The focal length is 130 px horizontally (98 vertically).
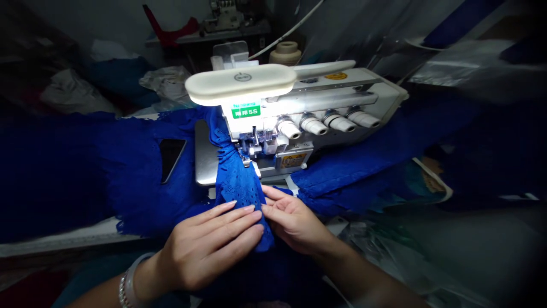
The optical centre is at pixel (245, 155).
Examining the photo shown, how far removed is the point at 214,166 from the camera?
24.1cm

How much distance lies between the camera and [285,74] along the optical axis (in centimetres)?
9.5

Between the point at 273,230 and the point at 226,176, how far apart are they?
0.128 m

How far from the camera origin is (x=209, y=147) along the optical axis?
0.886ft

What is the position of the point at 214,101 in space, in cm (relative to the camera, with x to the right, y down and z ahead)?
(-2.1, -4.8, 8.9)

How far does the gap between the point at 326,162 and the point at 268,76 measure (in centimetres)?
25.6

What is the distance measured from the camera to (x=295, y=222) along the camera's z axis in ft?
0.539

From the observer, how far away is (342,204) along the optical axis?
0.255m

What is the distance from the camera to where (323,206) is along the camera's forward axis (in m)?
0.261

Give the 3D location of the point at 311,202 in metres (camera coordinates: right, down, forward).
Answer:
(0.136, 0.129, 0.271)

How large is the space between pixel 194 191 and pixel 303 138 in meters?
0.273

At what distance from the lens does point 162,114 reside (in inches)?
19.85

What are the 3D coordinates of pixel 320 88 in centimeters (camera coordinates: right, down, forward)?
(8.8, -10.4, 15.6)

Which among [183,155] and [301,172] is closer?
[301,172]

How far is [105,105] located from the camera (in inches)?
55.14

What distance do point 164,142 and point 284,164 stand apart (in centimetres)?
35.5

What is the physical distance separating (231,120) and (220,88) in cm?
8.3

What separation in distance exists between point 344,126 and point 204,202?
309 millimetres

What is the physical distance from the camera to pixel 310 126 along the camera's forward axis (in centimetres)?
16.9
